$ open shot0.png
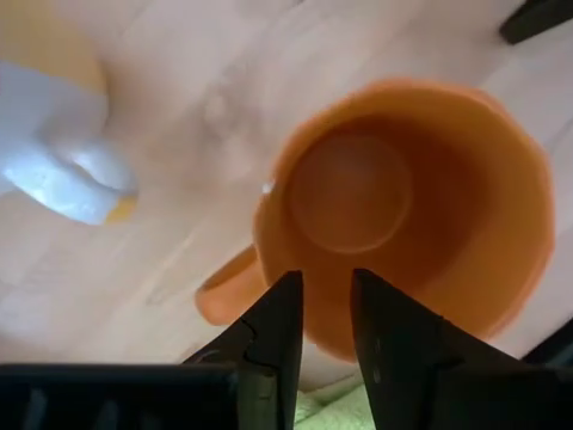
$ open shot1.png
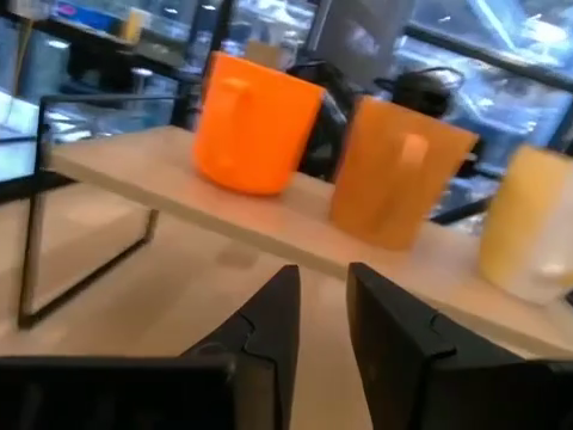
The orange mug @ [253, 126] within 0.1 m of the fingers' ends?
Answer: No.
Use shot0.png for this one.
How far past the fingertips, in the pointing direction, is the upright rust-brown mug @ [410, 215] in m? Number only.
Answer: 0.076
